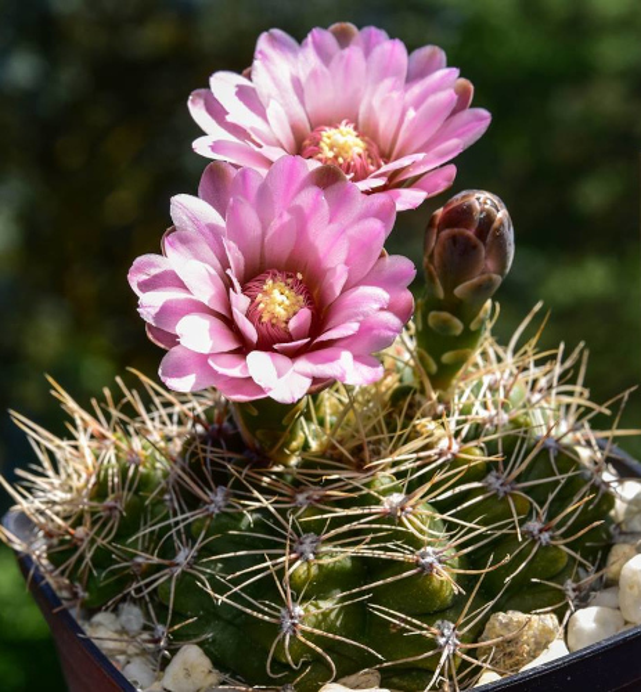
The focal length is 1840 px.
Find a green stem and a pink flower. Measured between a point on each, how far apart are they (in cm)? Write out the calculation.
Green stem: pixel (447, 337), depth ≈ 31.6 cm
Pink flower: pixel (345, 110), depth ≈ 31.4 cm
Offset across the image ≈ 4.2 cm
Depth offset = 31.6 − 31.4 = 0.2 cm
Total distance = √(offset across the image² + depth offset²) = √(4.2² + 0.2²) = 4.2 cm
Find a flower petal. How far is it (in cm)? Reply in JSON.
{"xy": [168, 307], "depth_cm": 28.2}
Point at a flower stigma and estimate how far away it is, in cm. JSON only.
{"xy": [344, 150], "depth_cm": 30.2}
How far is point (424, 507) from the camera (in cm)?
29.9
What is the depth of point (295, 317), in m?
0.282
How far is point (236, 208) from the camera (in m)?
0.287
